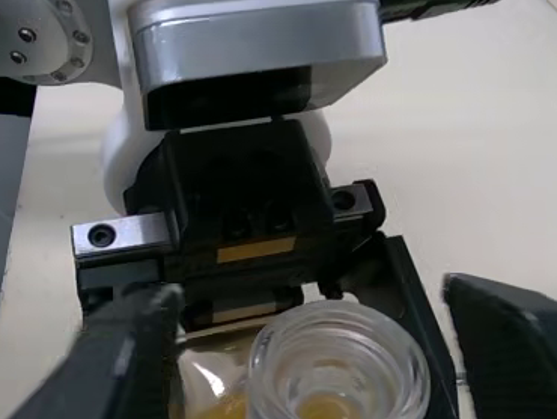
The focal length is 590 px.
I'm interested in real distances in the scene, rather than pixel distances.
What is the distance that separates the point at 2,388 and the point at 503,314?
0.194 meters

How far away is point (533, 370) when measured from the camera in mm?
71

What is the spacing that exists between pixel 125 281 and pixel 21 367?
0.125 meters

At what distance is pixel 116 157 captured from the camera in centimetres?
14.6

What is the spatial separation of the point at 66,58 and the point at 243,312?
4.22 inches

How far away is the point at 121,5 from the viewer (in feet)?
0.299

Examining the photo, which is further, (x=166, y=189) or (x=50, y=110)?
(x=50, y=110)

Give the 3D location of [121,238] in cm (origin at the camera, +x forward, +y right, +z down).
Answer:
(12.2, -3.3, 0.6)

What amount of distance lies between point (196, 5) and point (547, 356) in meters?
0.067

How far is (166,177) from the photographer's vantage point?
0.121 m

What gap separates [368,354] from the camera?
10.6 cm

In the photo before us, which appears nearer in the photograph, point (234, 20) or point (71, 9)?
point (234, 20)

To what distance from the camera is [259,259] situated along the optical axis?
129mm

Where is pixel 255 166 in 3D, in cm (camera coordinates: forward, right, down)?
(12.2, -0.5, -0.9)

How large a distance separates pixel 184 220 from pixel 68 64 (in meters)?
0.109

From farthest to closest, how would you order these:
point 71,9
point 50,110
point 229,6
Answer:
point 50,110, point 71,9, point 229,6

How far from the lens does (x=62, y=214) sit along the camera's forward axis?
28.2cm

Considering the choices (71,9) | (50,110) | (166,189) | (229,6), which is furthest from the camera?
(50,110)

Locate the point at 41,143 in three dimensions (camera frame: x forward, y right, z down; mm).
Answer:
(320, -128, -36)

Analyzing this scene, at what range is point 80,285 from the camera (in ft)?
0.404

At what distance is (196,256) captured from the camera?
12.1 cm

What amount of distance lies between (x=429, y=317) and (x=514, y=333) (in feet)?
0.190
